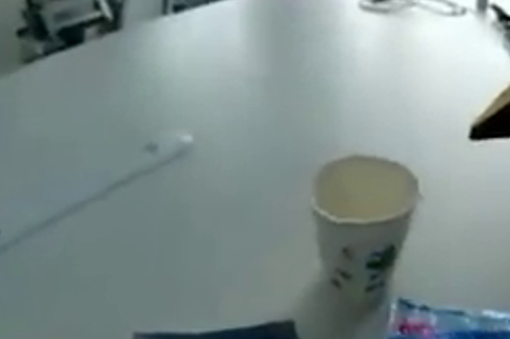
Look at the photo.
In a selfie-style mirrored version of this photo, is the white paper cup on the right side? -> no
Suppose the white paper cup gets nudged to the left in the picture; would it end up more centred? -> yes
